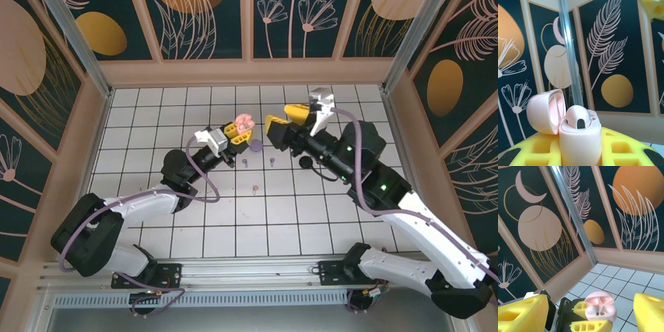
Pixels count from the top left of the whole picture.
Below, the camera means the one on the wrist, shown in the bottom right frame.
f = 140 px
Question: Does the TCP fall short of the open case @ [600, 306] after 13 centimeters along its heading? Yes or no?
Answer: no

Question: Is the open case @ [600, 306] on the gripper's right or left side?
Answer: right

